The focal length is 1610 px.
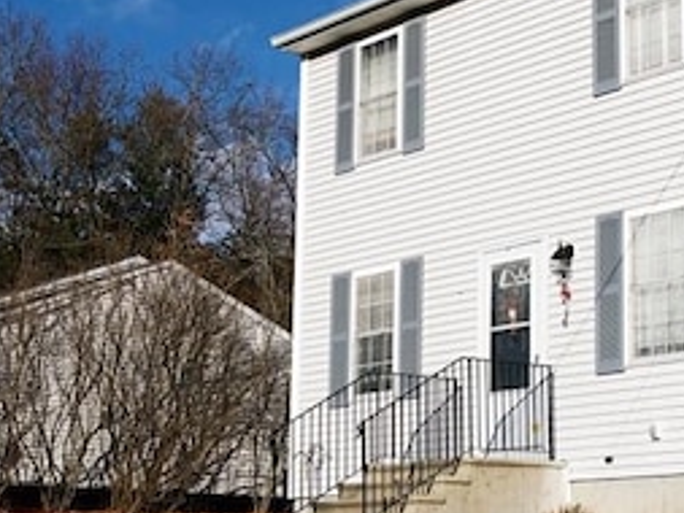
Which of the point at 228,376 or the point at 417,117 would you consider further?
the point at 228,376

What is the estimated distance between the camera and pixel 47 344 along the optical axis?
2578 centimetres

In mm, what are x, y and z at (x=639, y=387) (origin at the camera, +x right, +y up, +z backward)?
(2724, -1204, -14638)

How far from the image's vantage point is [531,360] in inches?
627

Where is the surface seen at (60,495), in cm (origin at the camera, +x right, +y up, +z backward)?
(-441, -377, -2600)

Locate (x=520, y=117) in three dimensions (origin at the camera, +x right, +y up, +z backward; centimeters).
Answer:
(183, 143, -1651)

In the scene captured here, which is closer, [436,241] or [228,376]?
[436,241]

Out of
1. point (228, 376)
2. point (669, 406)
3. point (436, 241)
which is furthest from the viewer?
point (228, 376)

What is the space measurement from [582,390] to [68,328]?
12.3 m

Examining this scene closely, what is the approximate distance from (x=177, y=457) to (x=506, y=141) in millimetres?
10170

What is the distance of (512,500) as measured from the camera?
49.2ft

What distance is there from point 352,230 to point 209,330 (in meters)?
7.08

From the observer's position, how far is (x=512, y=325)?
53.1ft

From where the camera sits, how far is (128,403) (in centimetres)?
2481

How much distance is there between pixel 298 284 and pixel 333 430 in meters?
1.94

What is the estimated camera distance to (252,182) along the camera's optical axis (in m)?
45.5

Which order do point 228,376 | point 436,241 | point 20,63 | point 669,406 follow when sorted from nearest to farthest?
point 669,406
point 436,241
point 228,376
point 20,63

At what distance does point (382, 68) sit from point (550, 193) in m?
3.51

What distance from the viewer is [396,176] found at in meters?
18.1

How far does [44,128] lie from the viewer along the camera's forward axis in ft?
152

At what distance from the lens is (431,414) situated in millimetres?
16617

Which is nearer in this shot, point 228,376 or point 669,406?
point 669,406

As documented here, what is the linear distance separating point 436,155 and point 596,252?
9.13 ft
